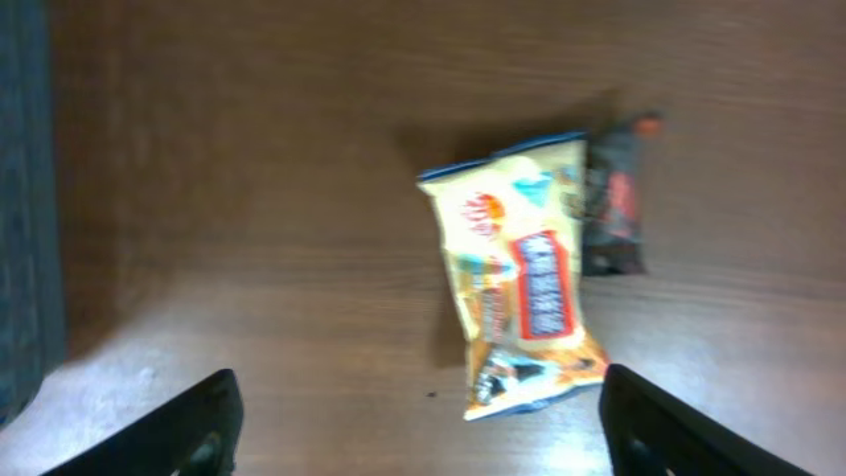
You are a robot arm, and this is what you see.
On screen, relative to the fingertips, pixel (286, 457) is lower.
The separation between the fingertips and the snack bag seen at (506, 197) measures 25.4 centimeters.
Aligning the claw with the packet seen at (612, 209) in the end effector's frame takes 14.7 centimeters to the right and 5.4 centimeters down.
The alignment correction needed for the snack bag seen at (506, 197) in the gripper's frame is 6.4 centimeters to the right and 4.5 centimeters down.
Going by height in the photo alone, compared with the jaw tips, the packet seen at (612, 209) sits higher.
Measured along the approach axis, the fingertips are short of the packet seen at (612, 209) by 23.9 centimeters.
